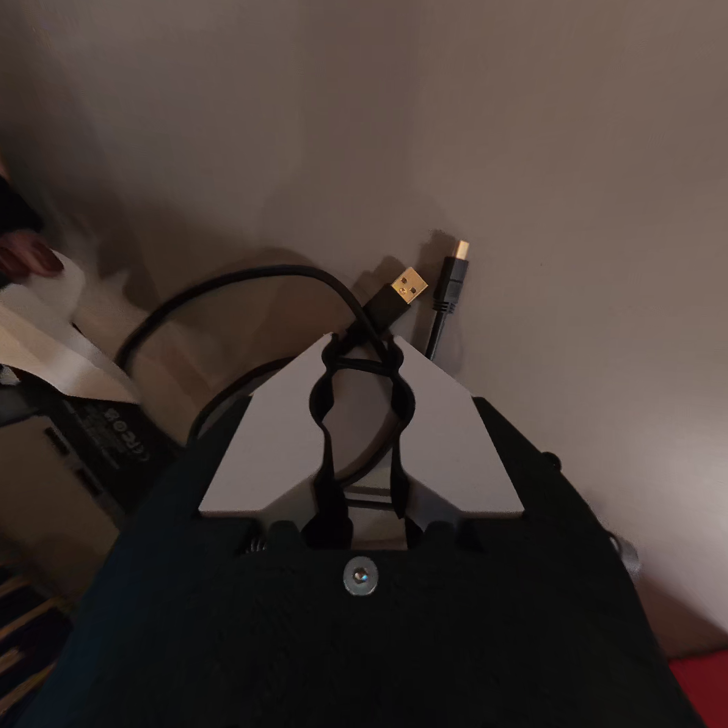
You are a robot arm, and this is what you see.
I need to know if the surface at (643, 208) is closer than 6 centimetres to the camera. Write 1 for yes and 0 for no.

0

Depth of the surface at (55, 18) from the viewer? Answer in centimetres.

14.2

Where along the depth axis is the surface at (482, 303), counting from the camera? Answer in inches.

5.7

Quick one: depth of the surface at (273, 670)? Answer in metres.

0.041

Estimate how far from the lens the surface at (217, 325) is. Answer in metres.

0.168

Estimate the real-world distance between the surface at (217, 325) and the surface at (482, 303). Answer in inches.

5.5

